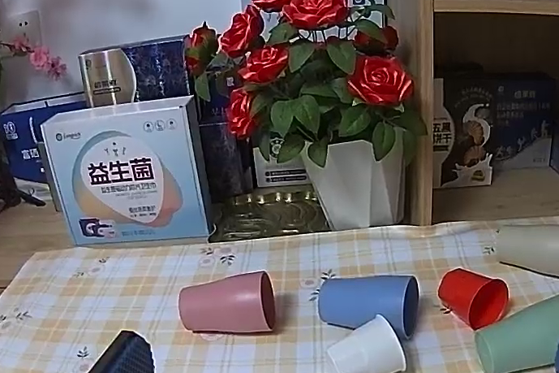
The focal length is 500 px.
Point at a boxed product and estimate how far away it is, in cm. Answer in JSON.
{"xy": [126, 163], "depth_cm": 77.1}
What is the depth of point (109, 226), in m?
0.815
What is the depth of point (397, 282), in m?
0.540
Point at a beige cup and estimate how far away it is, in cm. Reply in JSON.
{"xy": [537, 248], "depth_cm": 63.2}
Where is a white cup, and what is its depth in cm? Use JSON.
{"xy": [370, 353], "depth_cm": 47.1}
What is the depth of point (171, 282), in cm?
67.3
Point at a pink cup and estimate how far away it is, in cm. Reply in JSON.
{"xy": [239, 302], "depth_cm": 54.5}
